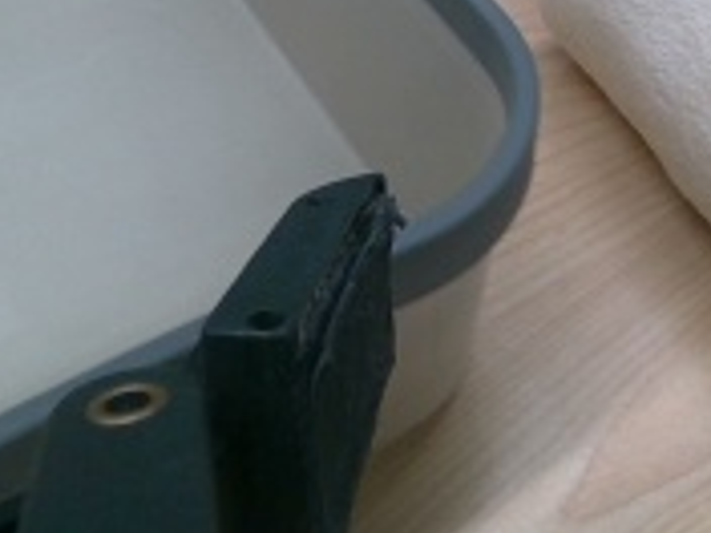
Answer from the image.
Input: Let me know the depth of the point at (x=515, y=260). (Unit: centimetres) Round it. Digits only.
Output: 23
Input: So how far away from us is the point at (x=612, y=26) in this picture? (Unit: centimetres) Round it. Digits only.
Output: 22
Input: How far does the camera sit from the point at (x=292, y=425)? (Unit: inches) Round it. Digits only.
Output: 3
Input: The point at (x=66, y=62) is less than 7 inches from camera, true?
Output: nope
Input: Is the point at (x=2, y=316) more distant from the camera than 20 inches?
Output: nope
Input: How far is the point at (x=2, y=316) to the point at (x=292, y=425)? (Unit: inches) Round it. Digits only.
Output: 7
